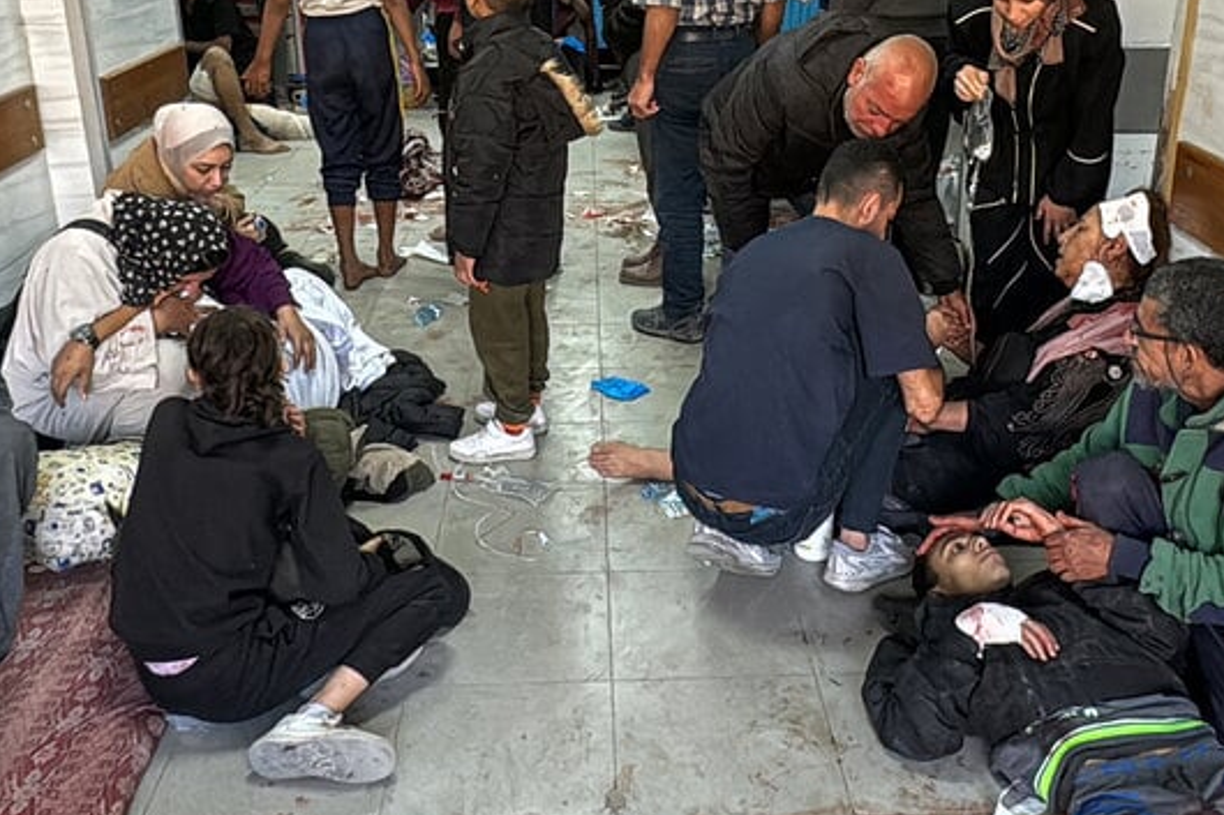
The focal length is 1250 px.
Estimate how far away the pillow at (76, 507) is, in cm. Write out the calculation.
Edge pixels: (81, 445), (81, 566)
Real span: about 28.4 cm
Apparent span = 566 - 445 = 121 px
Depth = focal length * real span / apparent span = 1250 * 28.4 / 121 = 293.4 cm
